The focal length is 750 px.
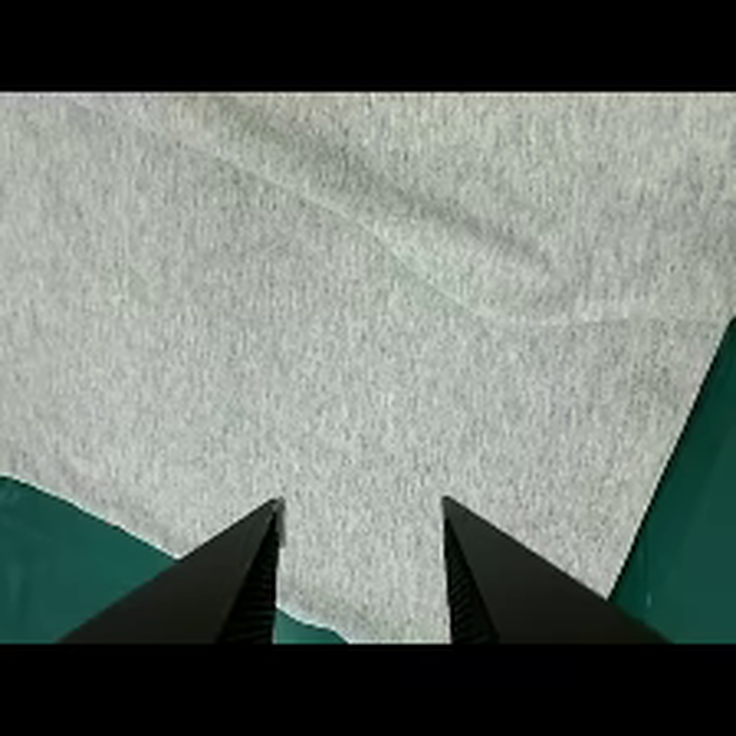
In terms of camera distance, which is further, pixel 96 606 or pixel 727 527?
pixel 96 606

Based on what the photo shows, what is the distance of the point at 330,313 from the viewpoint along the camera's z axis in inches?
13.21

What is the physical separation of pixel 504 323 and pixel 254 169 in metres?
0.126

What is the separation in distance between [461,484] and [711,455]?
0.101 m

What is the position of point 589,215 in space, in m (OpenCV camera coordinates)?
(0.103, -0.074, 0.287)

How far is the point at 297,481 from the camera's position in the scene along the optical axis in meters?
0.366

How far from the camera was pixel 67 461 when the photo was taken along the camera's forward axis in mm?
410

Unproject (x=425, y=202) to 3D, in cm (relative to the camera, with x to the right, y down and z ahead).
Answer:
(4.3, -8.5, 30.7)

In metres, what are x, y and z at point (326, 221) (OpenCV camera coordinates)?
(0.003, -0.081, 0.324)

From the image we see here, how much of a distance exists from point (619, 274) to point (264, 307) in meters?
0.151

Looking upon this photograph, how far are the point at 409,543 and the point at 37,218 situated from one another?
0.240m

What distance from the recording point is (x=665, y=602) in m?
0.324

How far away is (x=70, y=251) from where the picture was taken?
0.370 meters

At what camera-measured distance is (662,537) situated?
0.317m

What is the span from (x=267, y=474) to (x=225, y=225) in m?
0.121

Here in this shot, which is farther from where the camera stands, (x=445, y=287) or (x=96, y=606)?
(x=96, y=606)

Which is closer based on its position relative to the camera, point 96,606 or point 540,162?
point 540,162

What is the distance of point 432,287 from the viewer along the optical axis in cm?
31.7

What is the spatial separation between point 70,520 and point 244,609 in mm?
316

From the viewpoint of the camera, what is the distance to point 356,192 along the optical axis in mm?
315

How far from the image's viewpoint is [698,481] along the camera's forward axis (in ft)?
1.004
